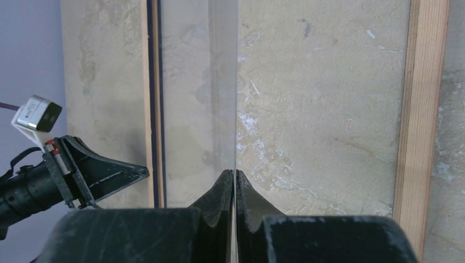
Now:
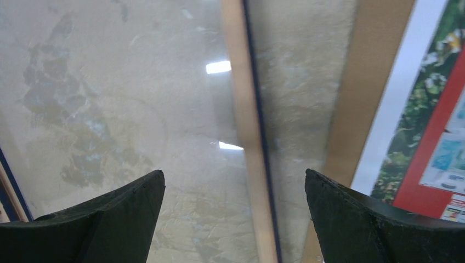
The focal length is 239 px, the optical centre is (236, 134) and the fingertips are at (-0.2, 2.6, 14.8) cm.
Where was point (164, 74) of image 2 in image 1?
[330, 84]
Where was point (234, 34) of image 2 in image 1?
[427, 54]
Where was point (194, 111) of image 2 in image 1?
[351, 121]
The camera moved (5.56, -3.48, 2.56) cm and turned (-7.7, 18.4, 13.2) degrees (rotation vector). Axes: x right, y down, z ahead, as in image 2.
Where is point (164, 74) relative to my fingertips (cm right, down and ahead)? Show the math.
In image 1: (330, 84)
Lens distortion: small
Without the rotation = (330, 84) rotated by (7.7, -18.4, -13.2) degrees = (234, 42)
Shift in x = 234 - 164 = 70 px
Pixels from centre = 234 - 236 = -2 px
Depth = (focal length * move right - pixels from centre * move ahead) / shift = (239 * 5.56 - (-2) * 2.56) / 70 = (1328.84 - (-5.12)) / 70 = 1333.96 / 70 = 19.1 cm
Right of the camera = (x - centre x) * depth / focal length = (164 - 236) * 19.1 / 239 = -5.8 cm
Down from the camera = (y - centre y) * depth / focal length = (74 - 134) * 19.1 / 239 = -4.8 cm
From the fingertips = (right, down, depth) - fingertips = (-5.8, -4.8, 19.1) - (-0.2, 2.6, 14.8) = (-5.6, -7.4, 4.3) cm
Would the fingertips close on that exact spot? no
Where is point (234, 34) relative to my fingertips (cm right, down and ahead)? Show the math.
In image 1: (427, 54)
Lens distortion: small
Without the rotation = (427, 54) rotated by (7.7, -18.4, -13.2) degrees = (309, 3)
Shift in x = 309 - 234 = 75 px
Pixels from centre = 309 - 236 = 73 px
Depth = (focal length * move right - pixels from centre * move ahead) / shift = (239 * 5.56 - 73 * 2.56) / 75 = (1328.84 - 186.88) / 75 = 1141.96 / 75 = 15.2 cm
Right of the camera = (x - centre x) * depth / focal length = (234 - 236) * 15.2 / 239 = -0.1 cm
Down from the camera = (y - centre y) * depth / focal length = (34 - 134) * 15.2 / 239 = -6.4 cm
From the fingertips = (right, down, depth) - fingertips = (-0.1, -6.4, 15.2) - (-0.2, 2.6, 14.8) = (0.1, -9.0, 0.4) cm
Would the fingertips close on that exact spot? no
